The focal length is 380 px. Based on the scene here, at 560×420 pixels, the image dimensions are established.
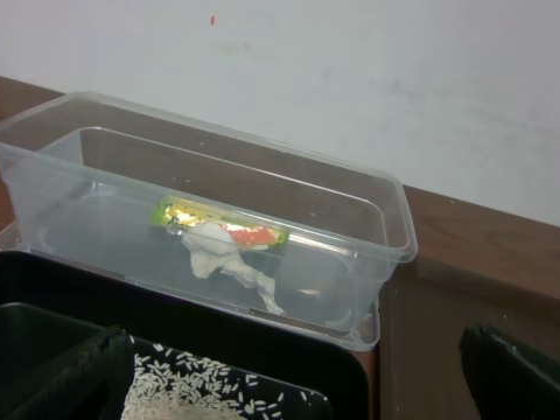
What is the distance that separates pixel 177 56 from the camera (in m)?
0.561

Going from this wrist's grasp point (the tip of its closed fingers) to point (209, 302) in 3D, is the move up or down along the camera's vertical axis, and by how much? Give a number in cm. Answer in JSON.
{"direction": "down", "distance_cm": 4.2}

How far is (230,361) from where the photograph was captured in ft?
0.887

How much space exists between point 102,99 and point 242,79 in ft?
0.782

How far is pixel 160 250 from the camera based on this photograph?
0.297m

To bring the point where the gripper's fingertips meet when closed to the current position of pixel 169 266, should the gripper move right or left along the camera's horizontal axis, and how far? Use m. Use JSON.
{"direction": "left", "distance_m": 0.090}

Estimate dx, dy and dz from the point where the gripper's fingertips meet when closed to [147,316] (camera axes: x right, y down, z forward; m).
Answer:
(-0.096, 0.041, 0.174)

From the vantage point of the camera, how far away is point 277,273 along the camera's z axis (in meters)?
0.293

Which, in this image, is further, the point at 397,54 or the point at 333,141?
the point at 333,141

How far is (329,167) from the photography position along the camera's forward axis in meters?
0.371

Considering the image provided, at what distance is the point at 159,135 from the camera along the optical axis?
1.269 ft

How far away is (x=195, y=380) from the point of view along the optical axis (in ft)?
0.837

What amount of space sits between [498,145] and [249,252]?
0.460m

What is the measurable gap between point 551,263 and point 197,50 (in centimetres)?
57.7

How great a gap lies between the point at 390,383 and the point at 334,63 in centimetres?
42.0

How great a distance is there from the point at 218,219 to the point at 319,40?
361 mm

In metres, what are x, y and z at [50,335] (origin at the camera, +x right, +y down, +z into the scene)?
(-0.155, 0.085, 0.261)

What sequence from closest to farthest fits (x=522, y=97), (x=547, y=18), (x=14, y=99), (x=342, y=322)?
1. (x=342, y=322)
2. (x=547, y=18)
3. (x=522, y=97)
4. (x=14, y=99)

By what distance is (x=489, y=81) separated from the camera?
0.510 metres

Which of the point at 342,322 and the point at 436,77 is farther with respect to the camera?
the point at 436,77

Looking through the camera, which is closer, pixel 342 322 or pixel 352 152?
pixel 342 322

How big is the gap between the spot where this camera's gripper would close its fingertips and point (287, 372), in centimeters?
18.9

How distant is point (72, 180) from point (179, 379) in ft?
0.513

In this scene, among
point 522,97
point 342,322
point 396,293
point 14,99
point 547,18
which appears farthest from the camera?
point 14,99

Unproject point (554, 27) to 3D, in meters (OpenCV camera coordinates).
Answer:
(0.354, -0.235, 0.468)

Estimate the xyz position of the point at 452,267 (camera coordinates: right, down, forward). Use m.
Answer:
(0.193, 0.065, 0.416)

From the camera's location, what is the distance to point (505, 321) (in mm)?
373
